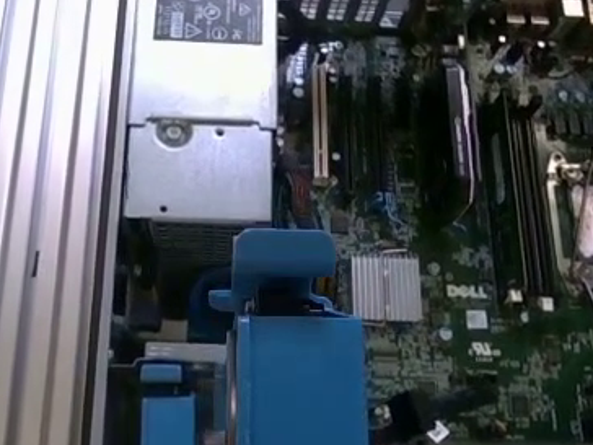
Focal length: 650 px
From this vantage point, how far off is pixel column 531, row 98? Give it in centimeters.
Somewhere near 46.0 centimeters.
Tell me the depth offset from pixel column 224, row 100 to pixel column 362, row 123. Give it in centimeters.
About 16.8 centimeters further away.
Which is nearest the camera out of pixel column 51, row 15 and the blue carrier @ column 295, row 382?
The blue carrier @ column 295, row 382 is closer to the camera.
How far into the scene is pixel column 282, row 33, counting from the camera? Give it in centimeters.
I'd say 46.3 centimeters.
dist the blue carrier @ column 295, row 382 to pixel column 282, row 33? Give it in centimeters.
Somewhere around 38.6 centimeters.
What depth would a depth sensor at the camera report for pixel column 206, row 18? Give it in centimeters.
That's 29.8 centimeters.
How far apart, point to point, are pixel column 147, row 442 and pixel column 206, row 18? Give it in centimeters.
Somewhere around 18.9 centimeters.
